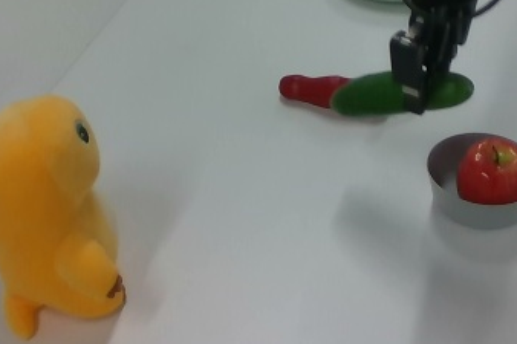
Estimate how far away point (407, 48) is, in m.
0.824
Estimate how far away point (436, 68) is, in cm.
92.4
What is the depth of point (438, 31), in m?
0.851
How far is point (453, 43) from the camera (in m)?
0.893
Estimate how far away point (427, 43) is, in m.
0.855
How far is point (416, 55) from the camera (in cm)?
82.7
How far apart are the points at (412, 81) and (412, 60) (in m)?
0.030
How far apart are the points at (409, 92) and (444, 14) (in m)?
0.084
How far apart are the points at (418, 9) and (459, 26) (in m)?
0.070
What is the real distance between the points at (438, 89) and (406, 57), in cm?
11.9
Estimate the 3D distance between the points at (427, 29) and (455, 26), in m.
0.055
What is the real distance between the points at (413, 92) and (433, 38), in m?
0.061
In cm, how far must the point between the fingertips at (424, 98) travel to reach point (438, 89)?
2.2
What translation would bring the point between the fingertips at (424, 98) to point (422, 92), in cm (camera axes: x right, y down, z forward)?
-1.0, -0.7, -3.8
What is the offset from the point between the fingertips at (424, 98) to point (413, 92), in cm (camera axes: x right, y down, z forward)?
-1.9, -0.7, -3.8
